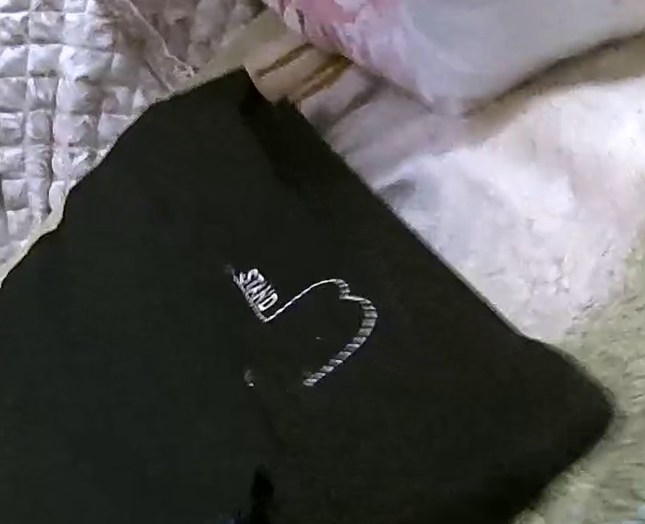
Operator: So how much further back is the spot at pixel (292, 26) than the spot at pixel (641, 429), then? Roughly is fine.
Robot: approx. 25 centimeters
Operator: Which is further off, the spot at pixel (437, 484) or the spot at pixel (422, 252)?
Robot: the spot at pixel (422, 252)
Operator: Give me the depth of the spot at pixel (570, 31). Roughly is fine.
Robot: approx. 15 centimeters
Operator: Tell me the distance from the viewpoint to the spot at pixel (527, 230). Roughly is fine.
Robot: approx. 15 centimeters
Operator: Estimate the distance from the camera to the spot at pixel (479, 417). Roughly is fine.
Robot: approx. 11 centimeters
